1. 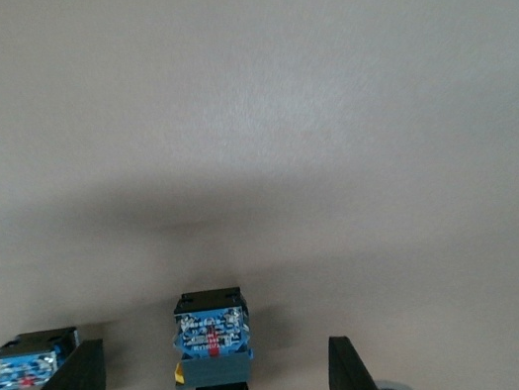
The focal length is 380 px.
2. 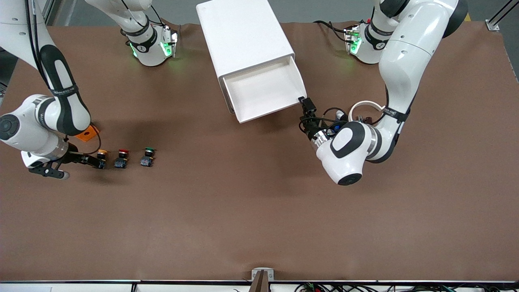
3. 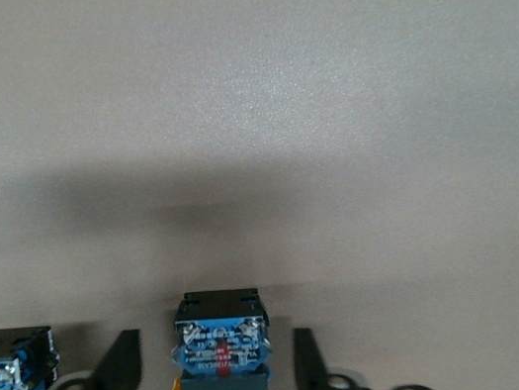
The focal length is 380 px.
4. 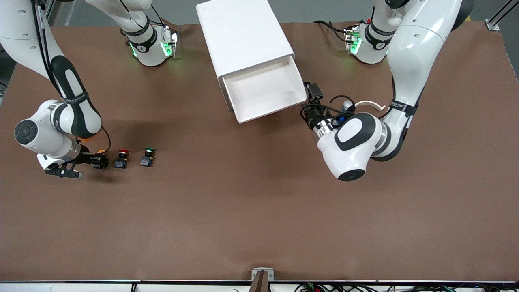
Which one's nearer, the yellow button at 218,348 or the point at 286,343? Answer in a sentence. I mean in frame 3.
Depth-wise, of the yellow button at 218,348 and the point at 286,343, the nearer is the yellow button at 218,348.
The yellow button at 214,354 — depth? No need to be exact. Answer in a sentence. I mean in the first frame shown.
The z-distance from the camera to the yellow button at 214,354 is 18 cm.
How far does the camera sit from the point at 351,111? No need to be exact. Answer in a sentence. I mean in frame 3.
Seen from the camera, the point at 351,111 lies at a depth of 16 cm.
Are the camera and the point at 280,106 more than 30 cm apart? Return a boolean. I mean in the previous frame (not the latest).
false
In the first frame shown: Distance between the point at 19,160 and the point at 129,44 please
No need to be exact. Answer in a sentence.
The vector from the point at 19,160 to the point at 129,44 has a length of 8 cm.
